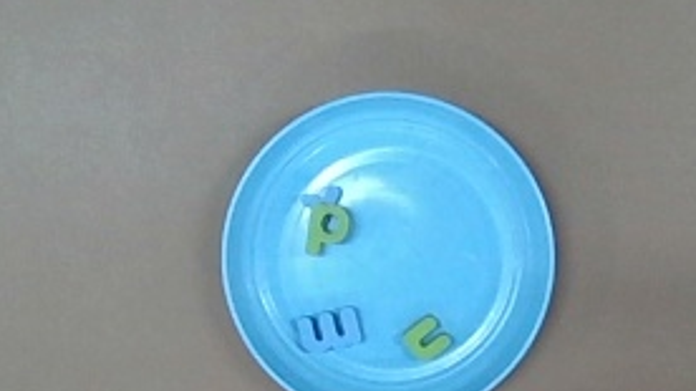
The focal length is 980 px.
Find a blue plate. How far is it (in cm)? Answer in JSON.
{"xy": [487, 205], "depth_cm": 60.2}
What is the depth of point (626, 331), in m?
0.62
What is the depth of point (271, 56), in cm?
59.1
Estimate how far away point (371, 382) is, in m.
0.62
